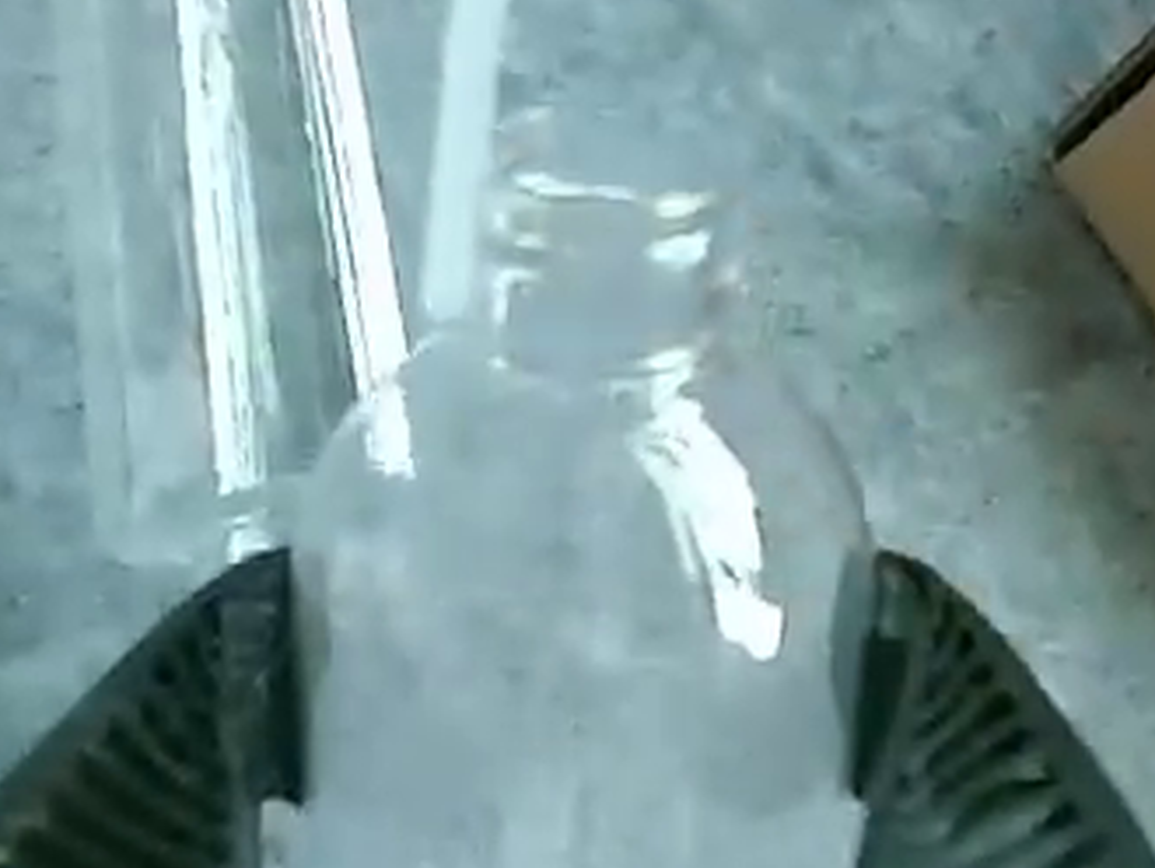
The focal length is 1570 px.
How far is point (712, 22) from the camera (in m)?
0.206
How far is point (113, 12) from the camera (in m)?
0.190
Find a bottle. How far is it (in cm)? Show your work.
Position in the image: (229, 229)
Edges: (65, 86), (358, 62)
Size in pixels = sqrt((358 - 65)^2 + (86 - 62)^2) = 294 px
Real size: about 3.4 cm
Distance from the camera = focal length * real size / size in pixels = 1570 * 3.4 / 294 = 18.2 cm
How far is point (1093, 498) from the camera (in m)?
0.196
